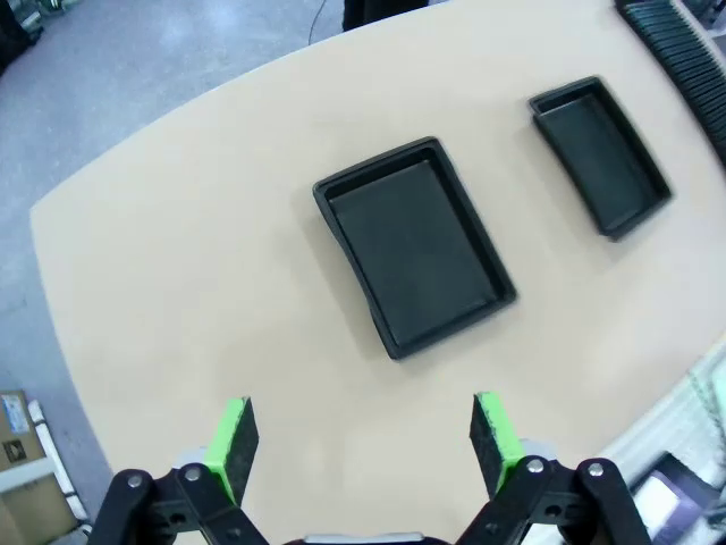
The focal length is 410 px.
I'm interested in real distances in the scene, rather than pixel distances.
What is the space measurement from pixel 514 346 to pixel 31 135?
2.038 meters

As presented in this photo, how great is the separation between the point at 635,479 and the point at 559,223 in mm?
466

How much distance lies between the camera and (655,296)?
0.414 meters

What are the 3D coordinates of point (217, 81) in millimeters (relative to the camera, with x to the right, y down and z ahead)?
(-564, -759, 1382)

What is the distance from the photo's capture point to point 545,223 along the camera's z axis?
0.421 m

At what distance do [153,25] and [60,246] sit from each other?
1620 mm

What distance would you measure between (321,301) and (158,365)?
0.187 meters

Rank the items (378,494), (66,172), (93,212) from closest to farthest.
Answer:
(378,494) < (93,212) < (66,172)

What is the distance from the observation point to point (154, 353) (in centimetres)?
38.6

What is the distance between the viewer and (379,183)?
1.371 feet

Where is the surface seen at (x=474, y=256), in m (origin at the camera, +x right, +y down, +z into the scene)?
(0.114, -0.023, 0.410)

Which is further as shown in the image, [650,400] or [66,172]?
[66,172]

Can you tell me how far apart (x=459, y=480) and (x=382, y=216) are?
11.28 inches

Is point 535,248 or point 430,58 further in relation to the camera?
point 430,58

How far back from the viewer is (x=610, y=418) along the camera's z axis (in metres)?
0.394

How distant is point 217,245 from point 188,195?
0.068 m

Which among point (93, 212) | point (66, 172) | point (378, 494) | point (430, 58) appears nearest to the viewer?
point (378, 494)

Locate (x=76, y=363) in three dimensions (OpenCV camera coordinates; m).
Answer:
(-0.329, 0.098, 0.380)

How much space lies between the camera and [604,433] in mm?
391

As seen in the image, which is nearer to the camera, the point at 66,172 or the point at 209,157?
the point at 209,157

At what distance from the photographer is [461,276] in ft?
1.336

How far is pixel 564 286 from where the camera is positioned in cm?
41.2

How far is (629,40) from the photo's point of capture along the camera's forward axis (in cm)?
47.0
